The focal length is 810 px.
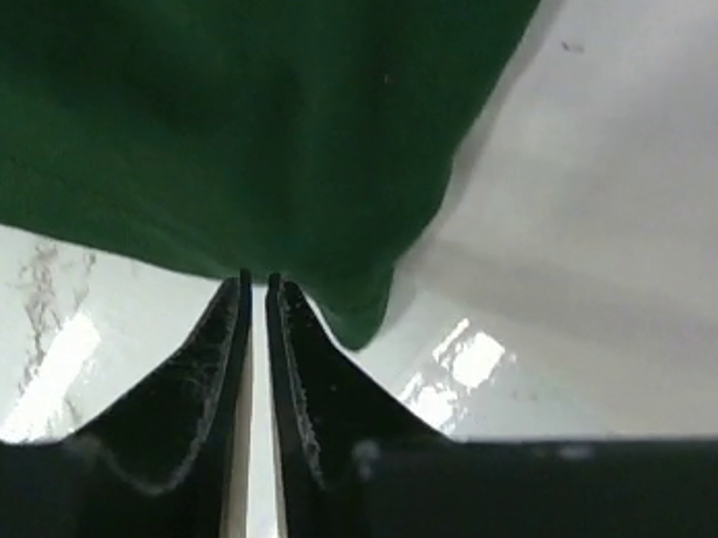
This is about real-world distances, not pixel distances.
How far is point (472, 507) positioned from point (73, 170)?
0.533ft

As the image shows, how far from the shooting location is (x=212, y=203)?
0.173 meters

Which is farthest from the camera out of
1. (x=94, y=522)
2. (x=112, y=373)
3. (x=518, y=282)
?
(x=112, y=373)

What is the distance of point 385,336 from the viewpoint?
0.209 meters

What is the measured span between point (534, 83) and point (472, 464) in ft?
0.484

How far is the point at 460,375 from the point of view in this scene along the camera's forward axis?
208mm

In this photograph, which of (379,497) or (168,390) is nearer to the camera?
(379,497)

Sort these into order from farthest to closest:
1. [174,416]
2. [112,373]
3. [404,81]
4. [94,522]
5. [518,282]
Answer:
[112,373] → [518,282] → [404,81] → [174,416] → [94,522]

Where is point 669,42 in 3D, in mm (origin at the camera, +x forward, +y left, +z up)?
(158, -59, 44)

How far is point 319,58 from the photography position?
162 mm

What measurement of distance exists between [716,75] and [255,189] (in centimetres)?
9.3

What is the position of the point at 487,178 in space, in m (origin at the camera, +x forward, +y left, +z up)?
(0.189, -0.029, 0.021)

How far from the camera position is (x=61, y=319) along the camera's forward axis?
0.232m

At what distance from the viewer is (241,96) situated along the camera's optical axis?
0.171 m

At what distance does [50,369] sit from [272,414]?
0.173 meters

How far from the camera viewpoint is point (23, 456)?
0.034 metres

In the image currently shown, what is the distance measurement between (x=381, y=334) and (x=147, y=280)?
0.216ft

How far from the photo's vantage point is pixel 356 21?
15.6cm

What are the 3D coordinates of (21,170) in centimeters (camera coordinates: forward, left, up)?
(18.1, 7.9, 2.3)

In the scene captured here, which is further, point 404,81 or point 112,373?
point 112,373

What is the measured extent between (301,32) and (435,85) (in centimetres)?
3.0

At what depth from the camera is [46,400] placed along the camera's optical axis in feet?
0.796

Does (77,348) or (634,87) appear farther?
(77,348)
